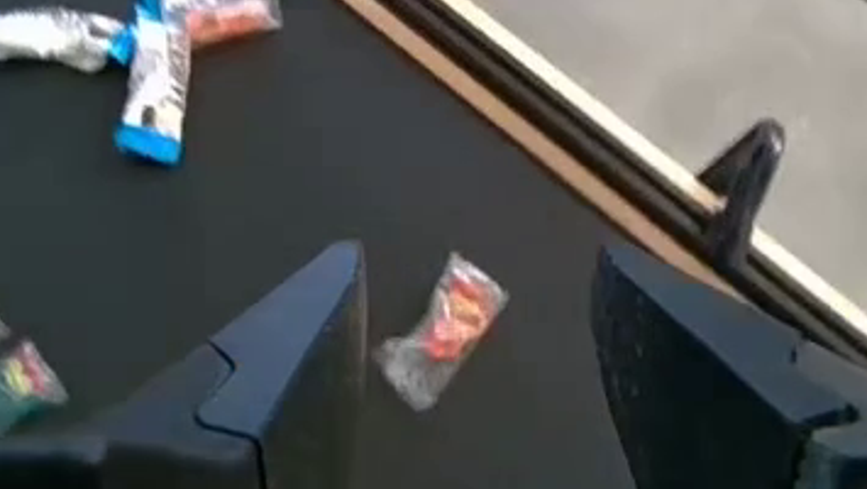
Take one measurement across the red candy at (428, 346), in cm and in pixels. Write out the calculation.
Real size ~ 7.9 cm
Edge pixels: (396, 390), (485, 271)
Size in pixels = sqrt((485 - 396)**2 + (390 - 271)**2) = 149 px
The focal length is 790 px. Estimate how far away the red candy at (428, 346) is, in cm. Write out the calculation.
Distance = focal length * real size / size in pixels = 790 * 7.9 / 149 = 41.9 cm
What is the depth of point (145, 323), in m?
0.401
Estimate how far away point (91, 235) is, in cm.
41.7
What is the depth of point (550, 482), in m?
0.394
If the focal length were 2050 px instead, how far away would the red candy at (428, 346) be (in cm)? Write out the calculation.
Distance = focal length * real size / size in pixels = 2050 * 7.9 / 149 = 108.7 cm
